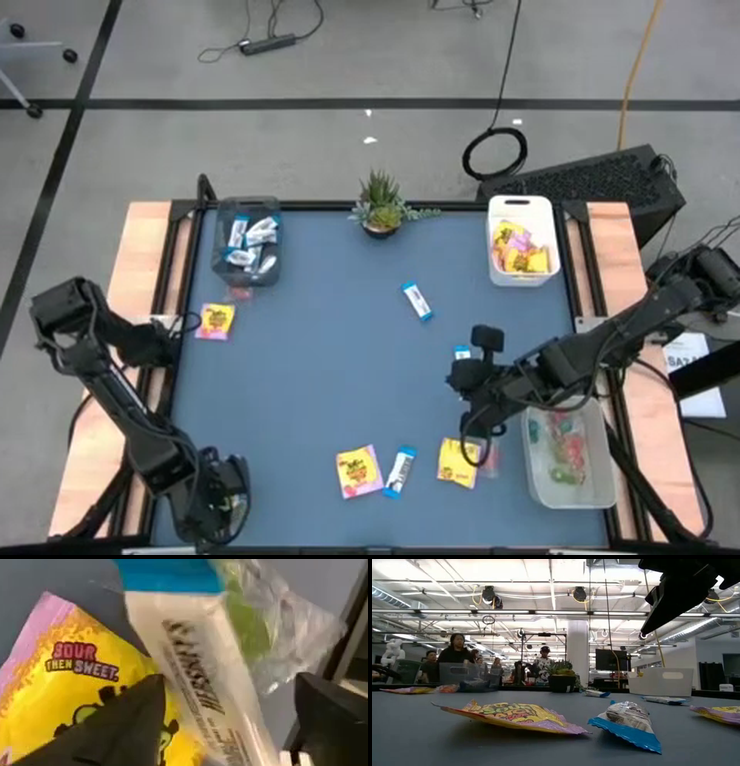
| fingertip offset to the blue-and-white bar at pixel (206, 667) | 0.7 centimetres to the left; 1.8 centimetres up; 1.9 centimetres back |
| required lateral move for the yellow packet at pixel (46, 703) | left |
